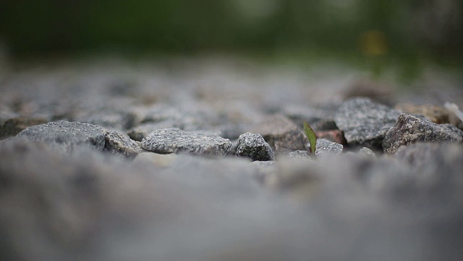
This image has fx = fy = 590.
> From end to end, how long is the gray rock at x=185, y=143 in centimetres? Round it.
approx. 4cm
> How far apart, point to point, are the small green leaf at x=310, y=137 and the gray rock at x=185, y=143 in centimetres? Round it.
approx. 6cm
